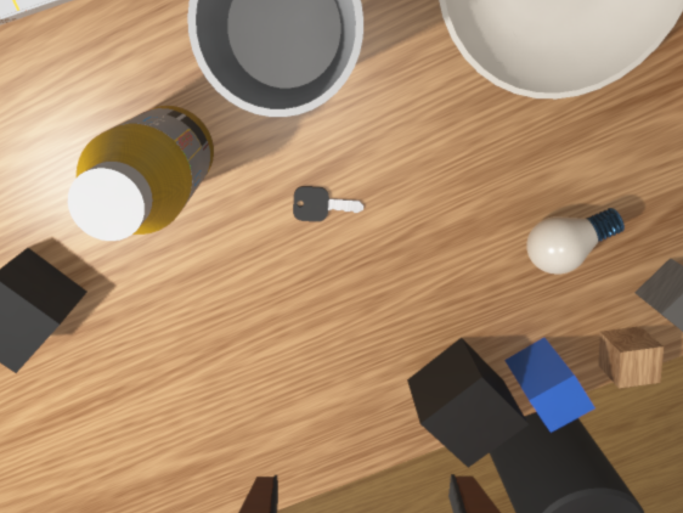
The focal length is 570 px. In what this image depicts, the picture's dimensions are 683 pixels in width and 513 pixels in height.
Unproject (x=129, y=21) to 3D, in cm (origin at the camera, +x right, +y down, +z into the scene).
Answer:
(-11.7, -12.9, 30.9)

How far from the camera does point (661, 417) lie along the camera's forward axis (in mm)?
1308

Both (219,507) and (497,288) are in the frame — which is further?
(219,507)

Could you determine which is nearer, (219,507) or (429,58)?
(429,58)

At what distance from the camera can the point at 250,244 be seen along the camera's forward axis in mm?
361

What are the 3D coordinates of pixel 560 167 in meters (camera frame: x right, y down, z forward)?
(0.135, -0.055, 0.355)

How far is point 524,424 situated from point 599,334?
0.090 meters

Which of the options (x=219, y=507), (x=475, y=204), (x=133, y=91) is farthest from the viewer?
(x=219, y=507)

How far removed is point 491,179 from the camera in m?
0.355

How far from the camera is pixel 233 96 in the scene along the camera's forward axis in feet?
0.751

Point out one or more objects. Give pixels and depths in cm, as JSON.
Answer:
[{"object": "bottle", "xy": [140, 173], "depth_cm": 23.5}, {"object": "cube", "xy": [464, 404], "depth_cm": 35.5}, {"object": "mug", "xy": [276, 35], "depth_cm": 31.3}, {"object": "bulb", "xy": [570, 240], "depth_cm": 33.7}, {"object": "key", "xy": [320, 204], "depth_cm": 35.1}, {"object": "block", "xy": [549, 384], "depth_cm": 36.0}]

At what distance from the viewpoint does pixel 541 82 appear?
12.44 inches

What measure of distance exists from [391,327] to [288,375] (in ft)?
0.263

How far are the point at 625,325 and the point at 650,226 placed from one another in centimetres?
7.2

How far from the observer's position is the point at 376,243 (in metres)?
0.366

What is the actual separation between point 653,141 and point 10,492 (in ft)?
1.676

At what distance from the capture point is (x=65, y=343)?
0.378m

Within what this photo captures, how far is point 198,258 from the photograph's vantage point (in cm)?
36.2
